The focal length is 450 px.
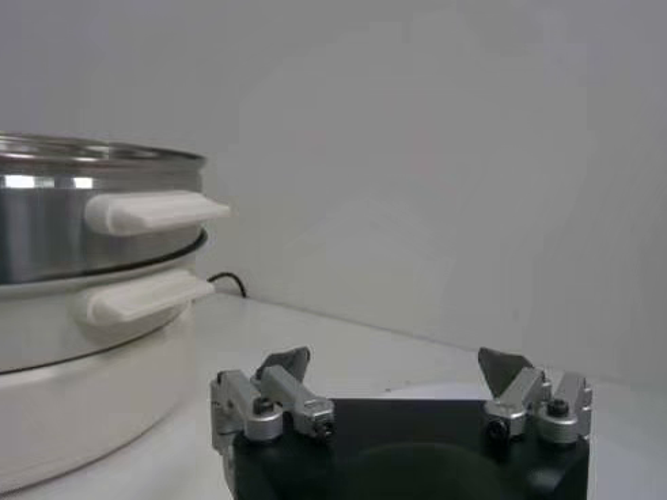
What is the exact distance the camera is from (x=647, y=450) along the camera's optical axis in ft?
1.282

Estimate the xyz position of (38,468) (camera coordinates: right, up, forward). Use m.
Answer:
(-0.193, -0.143, 0.309)

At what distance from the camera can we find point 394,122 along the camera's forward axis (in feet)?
1.864

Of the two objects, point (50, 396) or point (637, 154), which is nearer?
point (50, 396)

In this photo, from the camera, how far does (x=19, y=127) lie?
849 millimetres

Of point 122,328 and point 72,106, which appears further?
point 72,106

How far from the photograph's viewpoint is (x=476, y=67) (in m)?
0.515

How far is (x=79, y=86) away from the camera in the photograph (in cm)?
77.6

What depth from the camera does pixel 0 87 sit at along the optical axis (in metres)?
0.849

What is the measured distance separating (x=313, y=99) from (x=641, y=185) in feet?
1.376

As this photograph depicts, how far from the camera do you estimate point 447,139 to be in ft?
1.782

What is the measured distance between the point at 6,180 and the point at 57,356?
0.114 m

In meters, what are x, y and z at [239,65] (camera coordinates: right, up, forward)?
(-0.131, 0.262, 0.647)

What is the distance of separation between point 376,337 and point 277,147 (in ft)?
0.988

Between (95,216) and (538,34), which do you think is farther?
(538,34)

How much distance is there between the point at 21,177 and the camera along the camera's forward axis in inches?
10.26

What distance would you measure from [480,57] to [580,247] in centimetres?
25.5

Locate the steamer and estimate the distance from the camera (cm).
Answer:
[45,205], 27.0 cm
